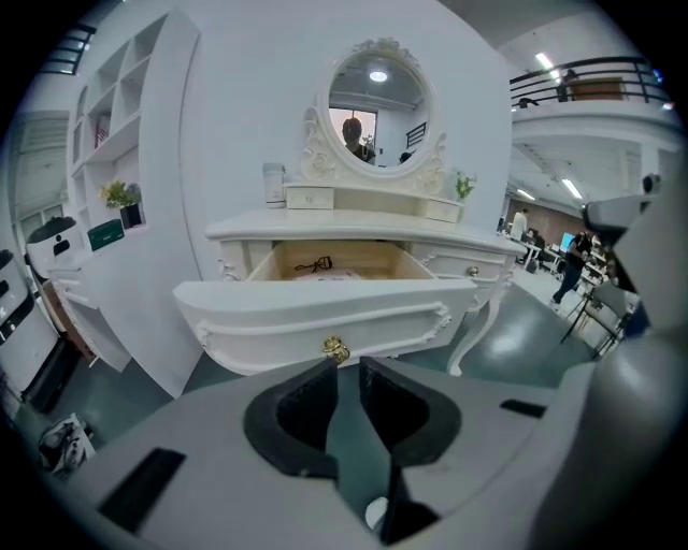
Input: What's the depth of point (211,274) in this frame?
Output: about 0.798 metres
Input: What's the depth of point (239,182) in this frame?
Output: about 0.594 metres
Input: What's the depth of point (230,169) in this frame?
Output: about 0.559 metres
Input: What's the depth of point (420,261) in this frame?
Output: about 0.397 metres
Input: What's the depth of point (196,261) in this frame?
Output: about 0.742 metres
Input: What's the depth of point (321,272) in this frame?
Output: about 0.418 metres
